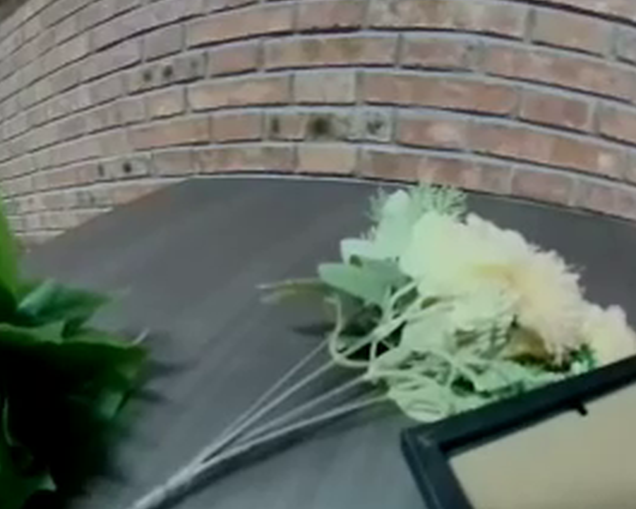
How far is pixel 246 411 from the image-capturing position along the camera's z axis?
0.576ft

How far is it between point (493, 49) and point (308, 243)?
38.9cm

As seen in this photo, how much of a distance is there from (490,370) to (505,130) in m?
0.481

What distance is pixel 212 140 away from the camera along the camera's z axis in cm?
76.1

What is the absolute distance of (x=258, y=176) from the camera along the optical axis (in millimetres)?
736

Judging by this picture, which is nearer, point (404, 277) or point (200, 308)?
point (404, 277)

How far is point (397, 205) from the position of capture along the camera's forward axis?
0.232m

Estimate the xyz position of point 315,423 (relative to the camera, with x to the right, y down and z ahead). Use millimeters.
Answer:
(-5, 74, 158)

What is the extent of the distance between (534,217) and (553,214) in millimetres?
43

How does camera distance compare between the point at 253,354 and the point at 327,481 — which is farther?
the point at 253,354

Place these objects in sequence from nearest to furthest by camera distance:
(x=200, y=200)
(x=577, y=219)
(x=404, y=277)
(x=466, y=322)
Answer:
(x=466, y=322)
(x=404, y=277)
(x=577, y=219)
(x=200, y=200)

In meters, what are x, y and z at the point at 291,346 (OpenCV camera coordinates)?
(-0.017, 0.053, 0.221)

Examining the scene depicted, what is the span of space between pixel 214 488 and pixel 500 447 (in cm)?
11.5

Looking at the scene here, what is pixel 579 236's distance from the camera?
14.57 inches

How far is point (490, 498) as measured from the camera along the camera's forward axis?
0.086 metres

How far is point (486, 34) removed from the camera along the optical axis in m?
0.478

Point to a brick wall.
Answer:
(500, 20)

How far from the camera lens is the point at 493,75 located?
49.0 cm
